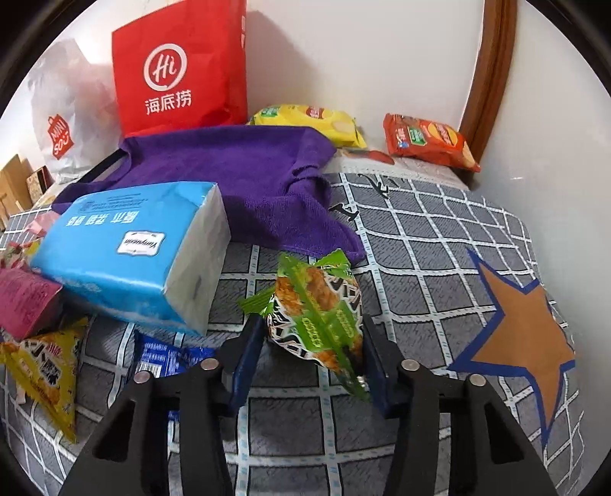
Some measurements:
Q: Camera-wise, the spot at (464, 210) or the spot at (158, 388), which is closer? Answer in JSON.
A: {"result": "spot at (158, 388)"}
Q: Work out which of the spot at (484, 357) and the spot at (278, 435) is closer to the camera. Answer in JSON.
A: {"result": "spot at (278, 435)"}
Q: Order the spot at (224, 366) and the spot at (421, 89) by distance to the camera: which is closest? Answer in JSON.
A: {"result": "spot at (224, 366)"}
Q: how far away is the spot at (343, 72) from the camera in this shot
(in inches) Answer in JSON.
A: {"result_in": 13.0}
Q: Please compute the straight-line distance between the spot at (464, 210) and the spot at (278, 435). (in inches) Answer in JSON.
A: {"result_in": 11.6}
Q: How far is the spot at (343, 72) to the spot at (158, 388) in inches? Answer in JSON.
A: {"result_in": 19.2}
Q: What distance is there between the spot at (224, 366) and the spot at (421, 89) in inches? Answer in JSON.
A: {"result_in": 20.7}
